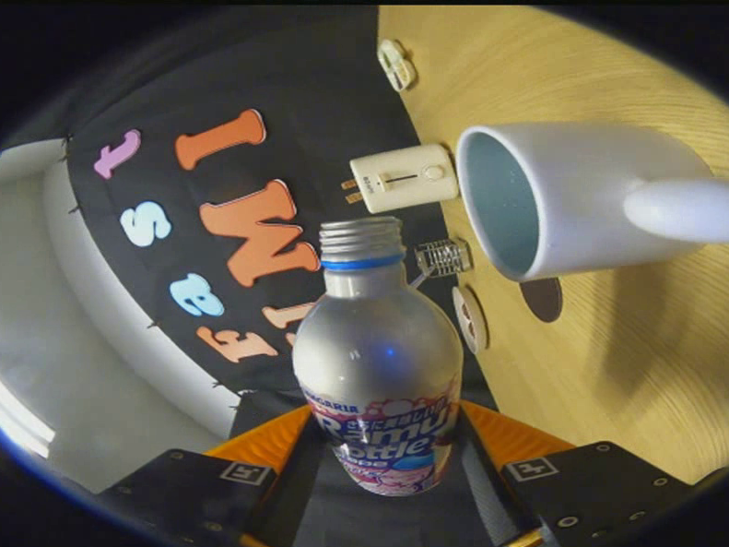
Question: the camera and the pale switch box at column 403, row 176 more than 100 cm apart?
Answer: no

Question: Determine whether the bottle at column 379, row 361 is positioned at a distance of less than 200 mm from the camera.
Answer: yes

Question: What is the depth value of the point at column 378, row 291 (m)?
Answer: 0.101 m

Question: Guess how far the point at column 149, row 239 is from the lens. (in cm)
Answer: 87.2 cm

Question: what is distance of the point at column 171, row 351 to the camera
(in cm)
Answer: 137.3 cm

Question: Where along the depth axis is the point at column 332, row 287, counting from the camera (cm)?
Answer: 10.5 cm

